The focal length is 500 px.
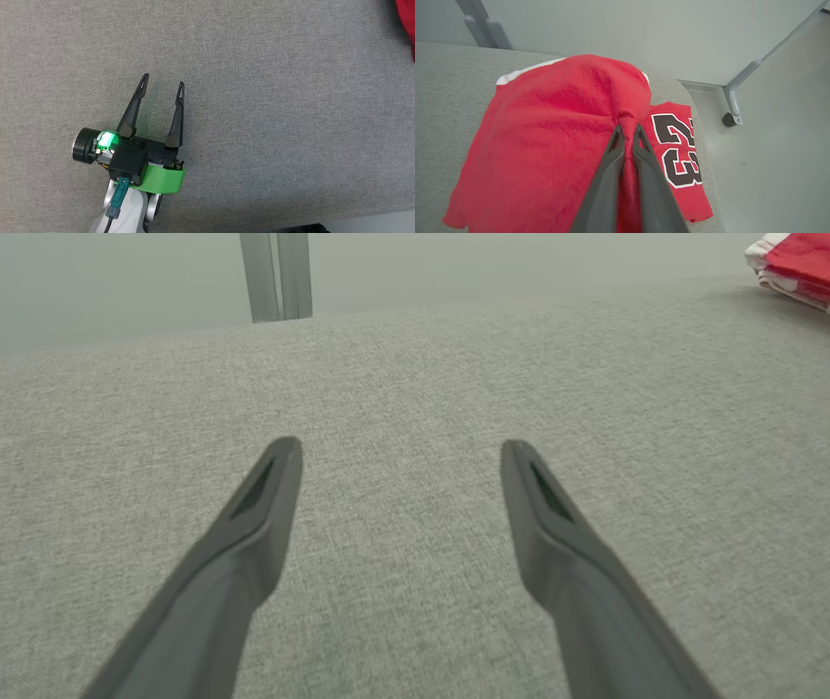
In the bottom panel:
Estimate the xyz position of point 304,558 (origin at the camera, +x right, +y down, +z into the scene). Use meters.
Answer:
(-0.033, 0.028, 0.148)

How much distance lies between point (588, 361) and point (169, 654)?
0.812 ft

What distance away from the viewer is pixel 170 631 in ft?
0.204

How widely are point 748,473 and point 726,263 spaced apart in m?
0.849

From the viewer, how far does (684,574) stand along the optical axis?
0.155m

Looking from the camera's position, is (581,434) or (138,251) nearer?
(581,434)

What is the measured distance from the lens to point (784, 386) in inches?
9.96

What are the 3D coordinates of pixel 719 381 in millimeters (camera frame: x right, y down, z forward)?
(152, -43, 252)

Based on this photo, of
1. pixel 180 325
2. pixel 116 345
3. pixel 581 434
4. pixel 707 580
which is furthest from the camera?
pixel 180 325

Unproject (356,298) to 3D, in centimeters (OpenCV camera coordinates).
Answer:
(-7.7, -22.4, 64.0)

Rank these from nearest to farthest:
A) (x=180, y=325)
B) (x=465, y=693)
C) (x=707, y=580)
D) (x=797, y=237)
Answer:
1. (x=465, y=693)
2. (x=707, y=580)
3. (x=797, y=237)
4. (x=180, y=325)

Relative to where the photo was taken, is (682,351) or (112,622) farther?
(682,351)

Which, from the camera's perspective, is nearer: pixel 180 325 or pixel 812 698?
pixel 812 698

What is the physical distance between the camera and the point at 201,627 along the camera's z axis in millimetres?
65

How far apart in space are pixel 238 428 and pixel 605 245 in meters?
0.719

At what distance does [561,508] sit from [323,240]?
575mm

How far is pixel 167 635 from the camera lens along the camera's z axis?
62 mm

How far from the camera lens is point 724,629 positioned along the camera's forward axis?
14.2cm

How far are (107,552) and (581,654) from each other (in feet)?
0.448

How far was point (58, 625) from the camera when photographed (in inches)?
4.96

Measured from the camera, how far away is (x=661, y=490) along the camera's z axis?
184 millimetres

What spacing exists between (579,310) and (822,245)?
0.172 metres

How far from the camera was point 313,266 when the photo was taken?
23.27 inches
